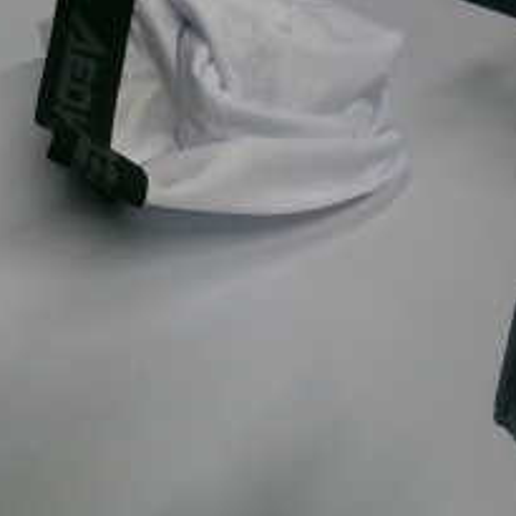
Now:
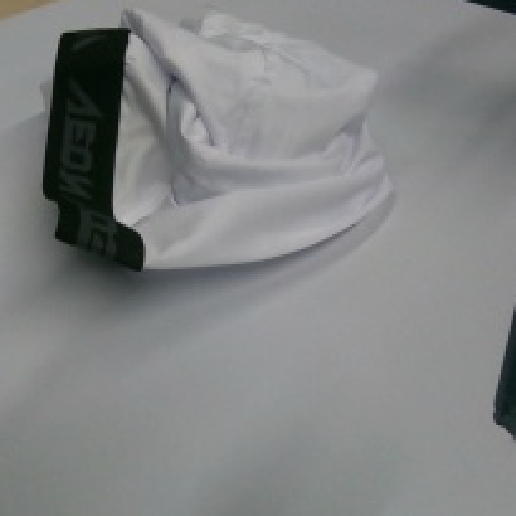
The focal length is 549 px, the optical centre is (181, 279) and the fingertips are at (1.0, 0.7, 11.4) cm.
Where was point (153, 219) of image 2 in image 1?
[155, 162]
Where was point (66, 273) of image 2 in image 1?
[59, 212]
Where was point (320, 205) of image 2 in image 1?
[335, 168]
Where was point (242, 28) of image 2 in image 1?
out of view
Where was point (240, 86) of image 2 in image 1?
[259, 32]
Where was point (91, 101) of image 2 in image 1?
[95, 38]
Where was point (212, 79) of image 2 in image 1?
[229, 22]
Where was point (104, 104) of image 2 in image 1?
[108, 41]
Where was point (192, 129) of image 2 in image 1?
[204, 72]
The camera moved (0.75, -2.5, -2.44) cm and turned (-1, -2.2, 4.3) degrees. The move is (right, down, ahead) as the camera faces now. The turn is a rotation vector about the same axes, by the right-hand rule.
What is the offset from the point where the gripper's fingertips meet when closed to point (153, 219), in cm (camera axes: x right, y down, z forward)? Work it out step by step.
Match in image 1: (155, 162)
Lens distortion: small
With the camera's turn undone = (155, 162) rotated by (1, 2.2, -4.3) degrees = (167, 154)
Parallax in y = 154 - 219 = -65 px
Pixels from centre = 154 - 279 = -125 px
Depth = (focal length * move down - pixels from centre * move ahead) / parallax = (549 * (-2.5) - (-125) * (-2.44)) / (-65) = (-1372.5 - 305) / (-65) = -1677.5 / (-65) = 25.8 cm
Right of the camera = (x - centre x) * depth / focal length = (153 - 181) * 25.8 / 549 = -1.3 cm
Down from the camera = (y - centre y) * depth / focal length = (219 - 279) * 25.8 / 549 = -2.8 cm
From the fingertips = (right, down, depth) - fingertips = (-1.3, -2.8, 25.8) - (1.0, 0.7, 11.4) = (-2.3, -3.5, 14.4) cm
Would the fingertips close on that exact spot? no
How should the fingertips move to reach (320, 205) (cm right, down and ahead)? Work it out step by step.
Match in image 1: (335, 168)
Lens distortion: small
With the camera's turn undone = (335, 168) rotated by (1, 2.2, -4.3) degrees = (349, 144)
Parallax in y = 144 - 205 = -61 px
Pixels from centre = 144 - 279 = -135 px
Depth = (focal length * move down - pixels from centre * move ahead) / parallax = (549 * (-2.5) - (-135) * (-2.44)) / (-61) = (-1372.5 - 329.4) / (-61) = -1701.9 / (-61) = 27.9 cm
Right of the camera = (x - centre x) * depth / focal length = (320 - 181) * 27.9 / 549 = 7.1 cm
Down from the camera = (y - centre y) * depth / focal length = (205 - 279) * 27.9 / 549 = -3.8 cm
From the fingertips = (right, down, depth) - fingertips = (7.1, -3.8, 27.9) - (1.0, 0.7, 11.4) = (6.1, -4.5, 16.5) cm
Would the fingertips close on that exact spot? no
